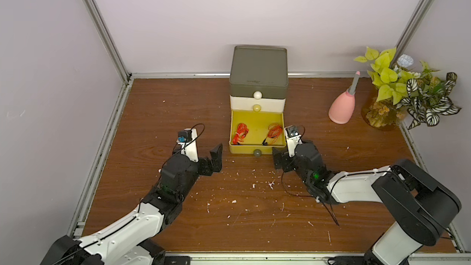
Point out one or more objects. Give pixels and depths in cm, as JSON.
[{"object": "cream middle drawer", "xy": [236, 103], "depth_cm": 99.0}, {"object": "olive green top drawer", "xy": [257, 89], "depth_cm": 93.6}, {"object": "three-tier drawer cabinet", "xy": [258, 74], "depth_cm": 94.6}, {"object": "pink vase", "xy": [342, 109], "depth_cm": 102.4}]
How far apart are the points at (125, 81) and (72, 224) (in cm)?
61.8
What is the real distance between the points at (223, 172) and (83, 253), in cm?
53.2
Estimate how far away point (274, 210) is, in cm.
85.7
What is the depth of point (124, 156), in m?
0.988
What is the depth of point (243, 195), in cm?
88.8
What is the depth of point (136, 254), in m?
0.619
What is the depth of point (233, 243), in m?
0.804
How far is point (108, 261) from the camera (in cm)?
46.9
